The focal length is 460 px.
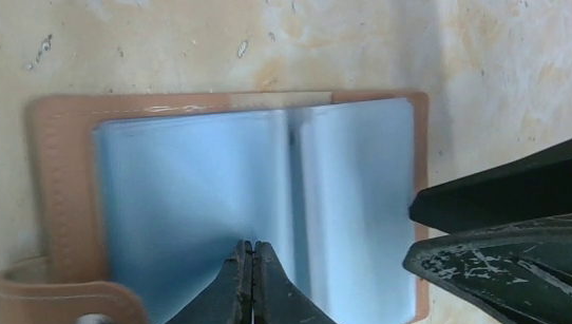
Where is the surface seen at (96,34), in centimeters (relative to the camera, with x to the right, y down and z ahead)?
(-5.2, -3.5, 12.3)

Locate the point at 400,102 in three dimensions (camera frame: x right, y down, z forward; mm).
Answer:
(47, -24, 196)

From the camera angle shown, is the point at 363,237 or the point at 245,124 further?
the point at 363,237

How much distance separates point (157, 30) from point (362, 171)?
3.68 inches

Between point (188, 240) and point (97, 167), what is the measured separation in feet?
0.12

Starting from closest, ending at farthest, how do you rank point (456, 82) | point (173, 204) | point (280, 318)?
1. point (280, 318)
2. point (173, 204)
3. point (456, 82)

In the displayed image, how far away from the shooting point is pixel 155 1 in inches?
5.23

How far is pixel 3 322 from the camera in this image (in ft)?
0.36

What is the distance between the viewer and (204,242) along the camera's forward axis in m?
0.14

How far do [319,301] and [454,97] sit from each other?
12.0cm

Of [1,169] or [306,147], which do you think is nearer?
[1,169]

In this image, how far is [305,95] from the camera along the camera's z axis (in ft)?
0.56

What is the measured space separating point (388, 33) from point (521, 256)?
0.10 meters

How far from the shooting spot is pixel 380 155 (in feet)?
0.62

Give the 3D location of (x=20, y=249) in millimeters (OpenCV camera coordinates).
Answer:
(-70, 23, 113)

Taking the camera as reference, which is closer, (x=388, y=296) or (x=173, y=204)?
(x=173, y=204)

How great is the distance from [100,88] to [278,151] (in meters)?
0.06

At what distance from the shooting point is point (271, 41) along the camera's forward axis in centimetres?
15.9

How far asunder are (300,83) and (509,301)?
0.339 feet

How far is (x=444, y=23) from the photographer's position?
0.713ft

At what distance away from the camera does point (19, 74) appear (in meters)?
0.11

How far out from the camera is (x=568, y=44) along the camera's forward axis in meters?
0.29

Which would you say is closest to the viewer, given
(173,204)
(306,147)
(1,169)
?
(1,169)
